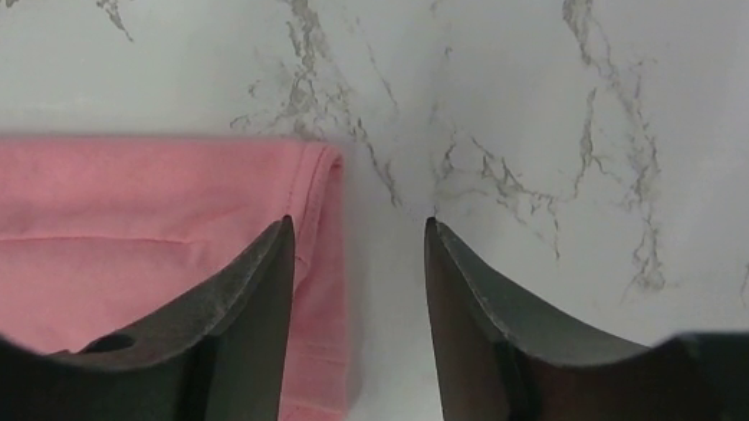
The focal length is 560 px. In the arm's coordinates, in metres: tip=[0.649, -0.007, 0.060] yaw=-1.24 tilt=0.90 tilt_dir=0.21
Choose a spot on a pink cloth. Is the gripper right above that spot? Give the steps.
Pink cloth: pixel (46, 243)
Going straight down, the gripper lands at: (344, 225)
Offset right in the picture ≈ -0.090 m
Offset up in the picture ≈ -0.005 m
Picture right, in the arm's axes = (cos(yaw), sin(yaw)) = (cos(-1.24), sin(-1.24)) = (0.325, -0.946)
Picture up, in the arm's axes = (-sin(yaw), cos(yaw)) = (0.946, 0.325)
Move = offset right * picture right + offset up * picture up = -0.090 * (0.325, -0.946) + (-0.005) * (0.946, 0.325) = (-0.034, 0.084) m
New position = tip + move = (0.649, -0.007) + (-0.034, 0.084) = (0.615, 0.077) m
Length of the move = sqrt((-0.034)^2 + 0.084^2) = 0.091 m
Lined up (within 0.02 m)? 0.091 >= 0.02, so no
